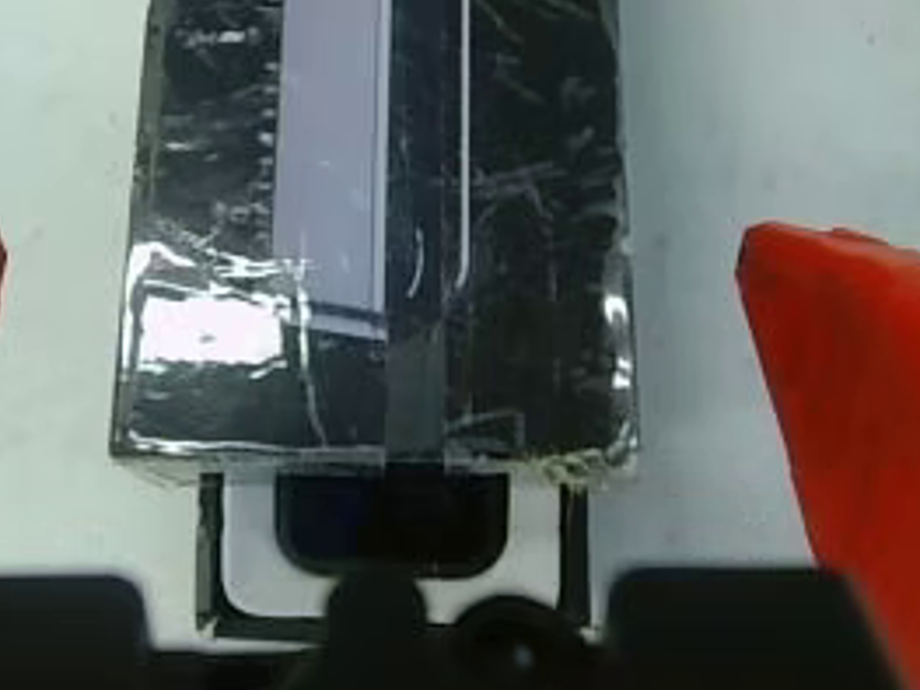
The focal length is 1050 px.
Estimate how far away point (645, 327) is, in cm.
15.2
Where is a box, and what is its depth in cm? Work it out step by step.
Location: (376, 274)
Edges: (148, 22), (613, 22)
Span in pixels = 613 - 148 = 465 px
True span: about 5.6 cm
Depth = focal length * true span / span in pixels = 1050 * 5.6 / 465 = 12.6 cm
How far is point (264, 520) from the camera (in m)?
0.14
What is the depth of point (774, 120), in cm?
15.1
